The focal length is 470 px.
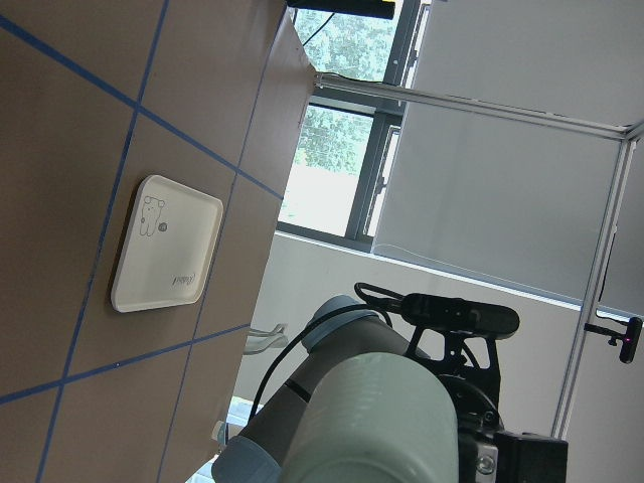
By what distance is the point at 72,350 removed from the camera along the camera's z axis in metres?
0.651

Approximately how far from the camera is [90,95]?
0.564 meters

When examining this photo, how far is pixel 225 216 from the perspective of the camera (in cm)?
104.4

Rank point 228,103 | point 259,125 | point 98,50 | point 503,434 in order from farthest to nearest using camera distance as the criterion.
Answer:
point 259,125 > point 228,103 > point 98,50 > point 503,434

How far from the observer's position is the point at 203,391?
117.3 centimetres

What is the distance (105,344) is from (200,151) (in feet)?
1.220

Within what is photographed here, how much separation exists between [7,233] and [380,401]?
1.632 ft

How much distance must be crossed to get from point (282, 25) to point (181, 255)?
0.586 meters

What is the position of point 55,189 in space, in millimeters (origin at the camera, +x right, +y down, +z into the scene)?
(-314, -63, 550)

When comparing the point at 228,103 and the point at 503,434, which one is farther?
the point at 228,103

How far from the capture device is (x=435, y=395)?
0.196 meters

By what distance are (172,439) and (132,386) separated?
0.968 feet

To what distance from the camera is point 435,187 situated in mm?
2349

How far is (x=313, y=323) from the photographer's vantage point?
19.05 inches

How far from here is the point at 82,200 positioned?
23.47 inches

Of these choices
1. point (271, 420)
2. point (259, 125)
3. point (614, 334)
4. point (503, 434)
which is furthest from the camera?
point (614, 334)

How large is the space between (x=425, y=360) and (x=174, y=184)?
56.5cm

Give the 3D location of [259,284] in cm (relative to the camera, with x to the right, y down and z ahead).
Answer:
(-18.8, 12.2, 139.5)

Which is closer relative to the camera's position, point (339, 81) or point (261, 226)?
point (261, 226)

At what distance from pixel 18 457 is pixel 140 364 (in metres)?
0.258

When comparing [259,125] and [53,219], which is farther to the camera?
[259,125]

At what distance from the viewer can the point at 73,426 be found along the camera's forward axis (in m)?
0.696

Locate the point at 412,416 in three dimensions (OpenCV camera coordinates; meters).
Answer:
(0.032, 0.061, 0.165)
